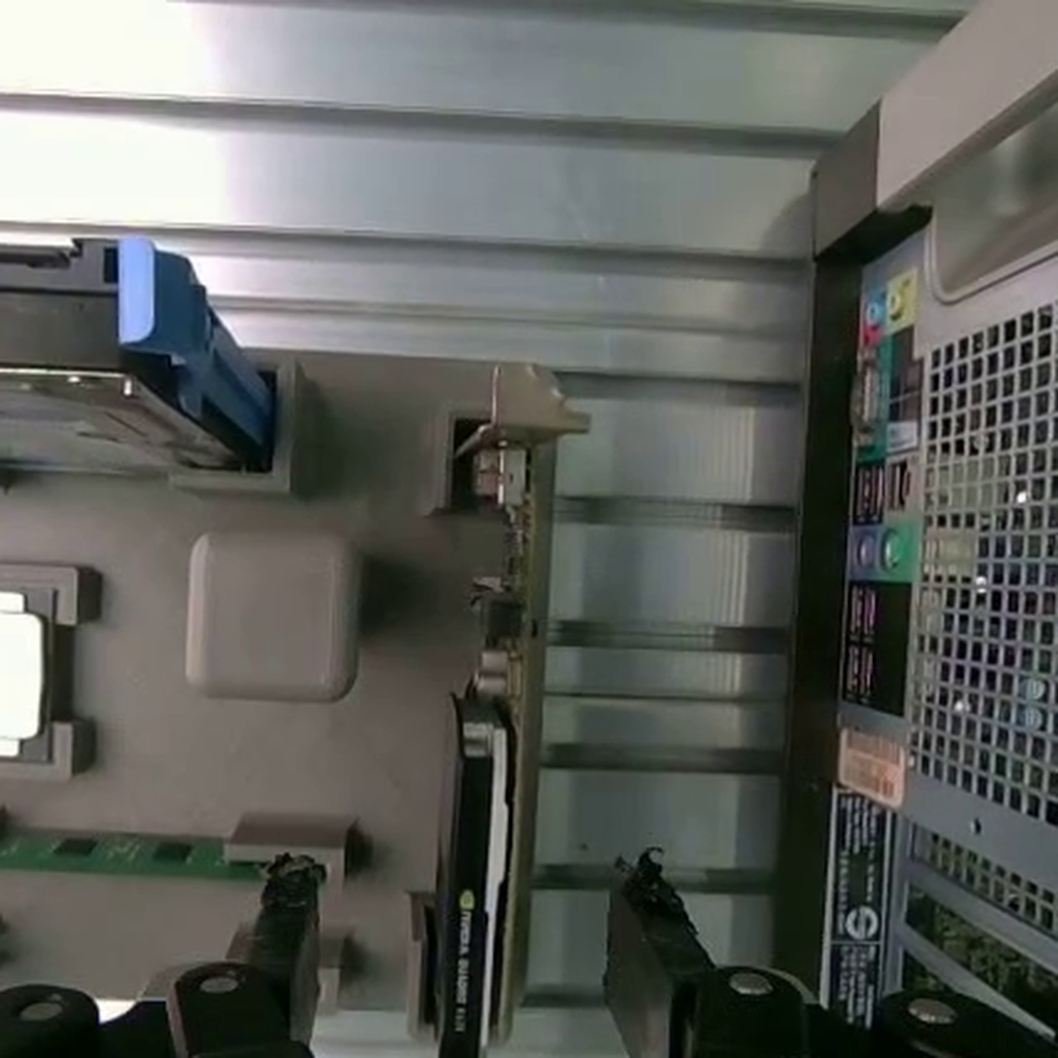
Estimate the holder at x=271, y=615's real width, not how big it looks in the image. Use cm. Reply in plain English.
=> The holder at x=271, y=615 is roughly 2.9 centimeters across.
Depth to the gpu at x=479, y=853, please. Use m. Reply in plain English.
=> The distance from the camera to the gpu at x=479, y=853 is 0.234 meters.
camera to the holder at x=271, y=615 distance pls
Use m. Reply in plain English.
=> Measured from the camera, the holder at x=271, y=615 is 0.166 meters away.
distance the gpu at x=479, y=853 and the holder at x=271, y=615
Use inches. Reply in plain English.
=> The Euclidean distance from the gpu at x=479, y=853 to the holder at x=271, y=615 measures 3.8 inches.
